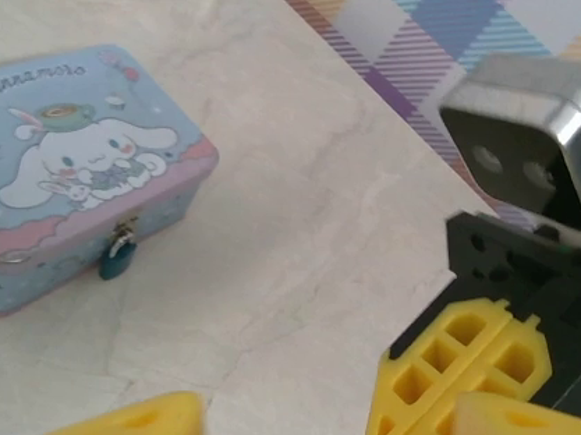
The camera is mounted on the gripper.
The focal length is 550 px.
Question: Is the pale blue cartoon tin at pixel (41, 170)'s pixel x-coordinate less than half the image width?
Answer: yes

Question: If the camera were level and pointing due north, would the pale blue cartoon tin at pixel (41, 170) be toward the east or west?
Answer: west

